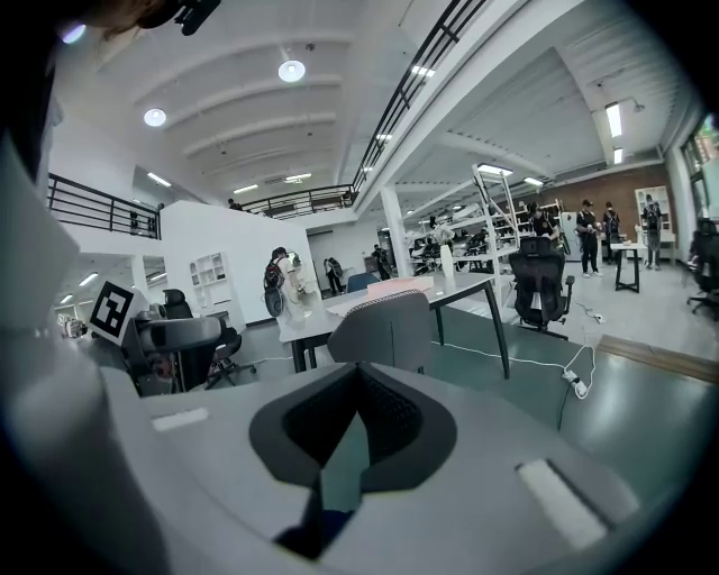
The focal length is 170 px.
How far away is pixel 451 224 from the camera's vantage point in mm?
2124

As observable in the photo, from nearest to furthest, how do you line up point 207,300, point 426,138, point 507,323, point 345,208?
point 507,323 → point 426,138 → point 207,300 → point 345,208

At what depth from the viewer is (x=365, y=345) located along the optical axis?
577 mm

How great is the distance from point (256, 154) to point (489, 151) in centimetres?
734.0

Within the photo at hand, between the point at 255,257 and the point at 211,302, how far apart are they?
1525 millimetres

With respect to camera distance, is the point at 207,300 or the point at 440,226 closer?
the point at 440,226

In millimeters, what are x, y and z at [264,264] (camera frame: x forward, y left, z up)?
(3682, 2268, 386)

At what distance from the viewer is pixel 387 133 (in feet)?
9.48

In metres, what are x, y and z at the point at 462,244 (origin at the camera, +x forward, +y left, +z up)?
(2.061, -1.361, 0.492)

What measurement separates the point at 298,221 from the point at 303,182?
12.478 ft

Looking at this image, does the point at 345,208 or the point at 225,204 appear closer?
the point at 345,208

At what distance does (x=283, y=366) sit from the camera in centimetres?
168.4

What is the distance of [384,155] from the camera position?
262.1 centimetres

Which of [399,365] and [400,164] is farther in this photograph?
[400,164]

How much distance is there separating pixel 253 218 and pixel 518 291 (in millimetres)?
4927

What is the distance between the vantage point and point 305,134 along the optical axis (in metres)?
4.81

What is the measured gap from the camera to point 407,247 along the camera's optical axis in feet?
11.10

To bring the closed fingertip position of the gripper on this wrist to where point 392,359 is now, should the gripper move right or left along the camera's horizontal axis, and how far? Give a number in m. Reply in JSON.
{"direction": "right", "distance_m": 0.133}

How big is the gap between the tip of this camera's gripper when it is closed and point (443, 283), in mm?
948

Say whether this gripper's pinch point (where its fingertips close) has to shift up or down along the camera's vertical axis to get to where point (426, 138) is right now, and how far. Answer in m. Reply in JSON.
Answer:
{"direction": "up", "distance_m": 1.918}

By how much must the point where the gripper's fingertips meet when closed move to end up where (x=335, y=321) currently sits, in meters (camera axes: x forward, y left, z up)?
(0.612, 0.104, -0.124)

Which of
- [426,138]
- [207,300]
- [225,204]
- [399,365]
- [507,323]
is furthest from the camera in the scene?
[225,204]

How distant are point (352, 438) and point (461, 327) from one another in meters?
1.57

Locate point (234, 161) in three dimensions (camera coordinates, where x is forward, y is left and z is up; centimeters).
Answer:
(481.3, 487.3, 461.2)

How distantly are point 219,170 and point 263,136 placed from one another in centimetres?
243.3

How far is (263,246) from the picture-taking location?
11.925ft

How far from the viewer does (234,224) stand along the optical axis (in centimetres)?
336.2
